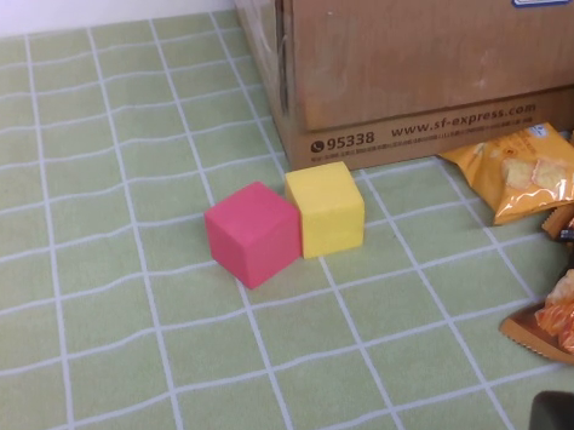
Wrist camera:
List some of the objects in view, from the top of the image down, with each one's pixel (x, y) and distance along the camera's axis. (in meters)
- yellow cube: [329, 204], 0.401 m
- pink cube: [253, 233], 0.387 m

